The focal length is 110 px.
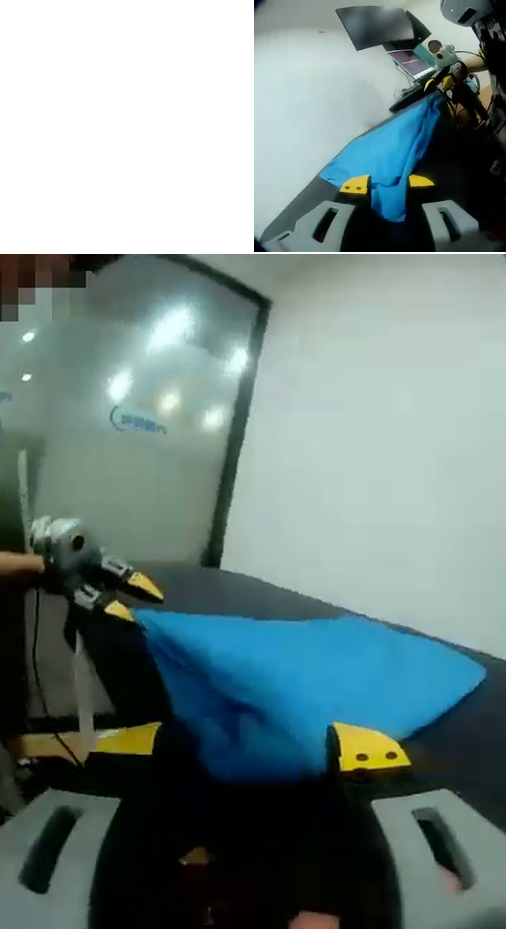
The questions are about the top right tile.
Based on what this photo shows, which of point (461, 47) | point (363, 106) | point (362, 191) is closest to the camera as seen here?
point (362, 191)

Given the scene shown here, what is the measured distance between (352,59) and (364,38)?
93.8 cm

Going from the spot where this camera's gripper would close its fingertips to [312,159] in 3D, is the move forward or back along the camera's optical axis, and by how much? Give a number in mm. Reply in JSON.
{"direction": "forward", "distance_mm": 452}

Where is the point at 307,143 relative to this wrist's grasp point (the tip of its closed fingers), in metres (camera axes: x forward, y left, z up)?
(0.466, 0.468, -0.057)

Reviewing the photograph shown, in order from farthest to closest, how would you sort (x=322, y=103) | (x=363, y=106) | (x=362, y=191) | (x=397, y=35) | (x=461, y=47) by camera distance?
(x=461, y=47) → (x=363, y=106) → (x=322, y=103) → (x=397, y=35) → (x=362, y=191)

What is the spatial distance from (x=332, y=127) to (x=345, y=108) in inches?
9.23

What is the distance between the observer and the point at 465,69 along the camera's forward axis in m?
0.270

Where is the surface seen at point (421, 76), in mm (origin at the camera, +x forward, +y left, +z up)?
(542, -225, 273)

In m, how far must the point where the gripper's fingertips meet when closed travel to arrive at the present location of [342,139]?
0.742

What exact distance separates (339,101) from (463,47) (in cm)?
246.0

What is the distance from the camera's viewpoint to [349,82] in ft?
3.569

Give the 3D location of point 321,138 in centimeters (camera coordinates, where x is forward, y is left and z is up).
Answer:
(67.6, 40.2, -8.6)

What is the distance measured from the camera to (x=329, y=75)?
911mm

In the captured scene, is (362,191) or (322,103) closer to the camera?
(362,191)

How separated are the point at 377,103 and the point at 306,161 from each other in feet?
3.263

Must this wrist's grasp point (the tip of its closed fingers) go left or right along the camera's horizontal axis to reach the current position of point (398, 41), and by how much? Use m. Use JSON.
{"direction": "right", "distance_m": 0.118}

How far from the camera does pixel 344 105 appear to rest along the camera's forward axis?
93.0 centimetres

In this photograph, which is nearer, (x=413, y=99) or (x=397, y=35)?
(x=397, y=35)

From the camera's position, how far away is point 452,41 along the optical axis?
138.4cm

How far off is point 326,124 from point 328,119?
0.141 feet

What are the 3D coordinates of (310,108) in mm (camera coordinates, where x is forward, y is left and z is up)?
(686, 501, 122)

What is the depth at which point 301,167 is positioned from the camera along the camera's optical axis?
1.660 ft

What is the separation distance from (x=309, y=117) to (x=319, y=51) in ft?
2.711

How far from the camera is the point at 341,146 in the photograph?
2.553ft

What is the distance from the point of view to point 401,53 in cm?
62.5

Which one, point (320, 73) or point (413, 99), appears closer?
point (320, 73)

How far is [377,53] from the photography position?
1949mm
